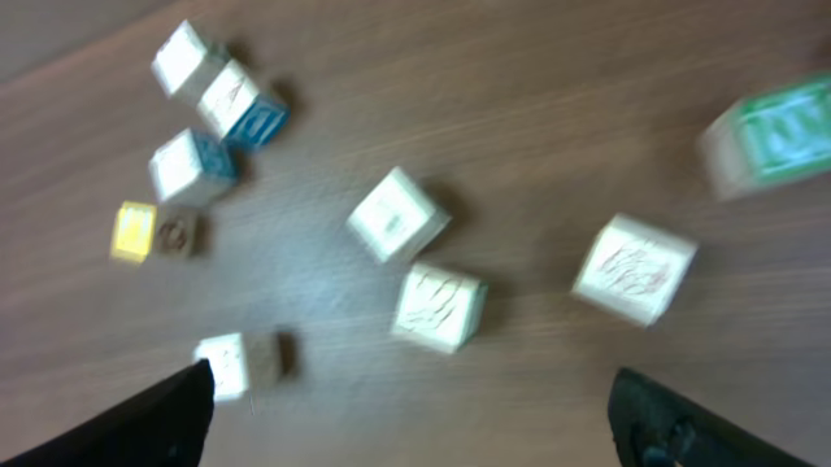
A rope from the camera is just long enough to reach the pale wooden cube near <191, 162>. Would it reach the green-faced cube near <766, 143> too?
yes
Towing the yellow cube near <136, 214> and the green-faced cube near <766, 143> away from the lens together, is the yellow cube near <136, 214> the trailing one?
no
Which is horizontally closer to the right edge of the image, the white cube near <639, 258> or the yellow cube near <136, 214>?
the white cube
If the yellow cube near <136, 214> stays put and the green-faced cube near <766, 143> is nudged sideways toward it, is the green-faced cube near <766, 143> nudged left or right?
left
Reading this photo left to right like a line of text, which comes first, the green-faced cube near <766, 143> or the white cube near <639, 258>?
the white cube
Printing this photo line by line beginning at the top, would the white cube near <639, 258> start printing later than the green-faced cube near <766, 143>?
yes
